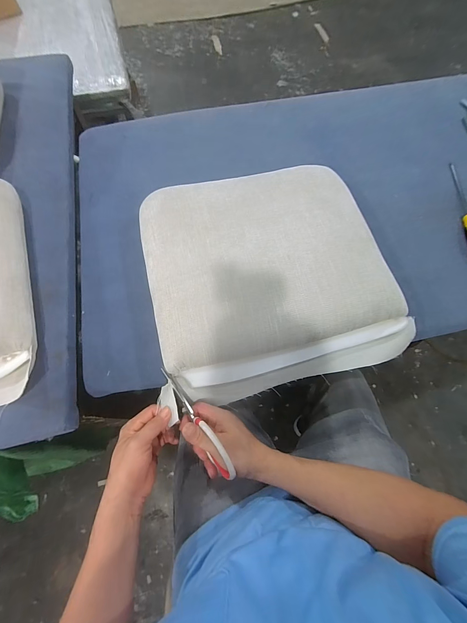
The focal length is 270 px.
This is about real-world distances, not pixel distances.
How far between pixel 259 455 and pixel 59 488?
1.024 metres

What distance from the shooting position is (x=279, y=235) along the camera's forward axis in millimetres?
507

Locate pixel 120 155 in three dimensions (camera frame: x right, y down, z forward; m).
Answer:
(-0.276, -0.382, 0.656)

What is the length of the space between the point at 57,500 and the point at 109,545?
3.025 feet

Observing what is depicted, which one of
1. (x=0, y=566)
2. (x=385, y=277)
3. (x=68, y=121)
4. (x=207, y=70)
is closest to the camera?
(x=385, y=277)

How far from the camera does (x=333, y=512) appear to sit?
1.125 feet

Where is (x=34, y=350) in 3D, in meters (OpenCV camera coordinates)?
(-0.309, 0.060, 0.416)

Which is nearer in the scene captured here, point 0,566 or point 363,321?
point 363,321

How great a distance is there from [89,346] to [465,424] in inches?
55.29

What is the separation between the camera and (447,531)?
27.1 cm

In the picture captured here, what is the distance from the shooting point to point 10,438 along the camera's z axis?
15.46 inches

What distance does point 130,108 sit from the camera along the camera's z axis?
3.350 feet

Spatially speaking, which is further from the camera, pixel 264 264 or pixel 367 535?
pixel 264 264

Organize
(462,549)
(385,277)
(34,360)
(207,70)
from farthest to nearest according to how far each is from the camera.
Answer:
(207,70) > (385,277) > (34,360) > (462,549)

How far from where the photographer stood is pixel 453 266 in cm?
55.3

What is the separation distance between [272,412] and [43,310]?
92.0 cm

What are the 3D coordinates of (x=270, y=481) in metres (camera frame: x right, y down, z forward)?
(0.052, 0.237, 0.373)

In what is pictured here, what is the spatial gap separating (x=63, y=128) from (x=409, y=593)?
3.242ft

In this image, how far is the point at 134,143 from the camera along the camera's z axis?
0.673m

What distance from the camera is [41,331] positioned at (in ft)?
1.464

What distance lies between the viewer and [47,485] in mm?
992

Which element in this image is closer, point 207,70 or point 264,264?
point 264,264

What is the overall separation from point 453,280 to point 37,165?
3.027 feet
